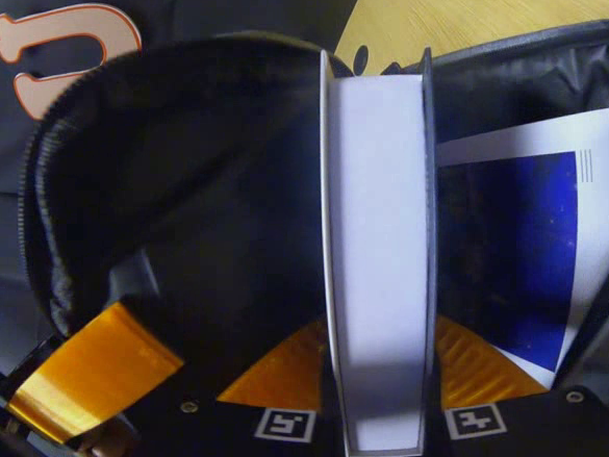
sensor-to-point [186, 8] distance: 40.3cm.
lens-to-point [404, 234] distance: 9.7cm.
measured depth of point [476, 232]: 18.8cm.
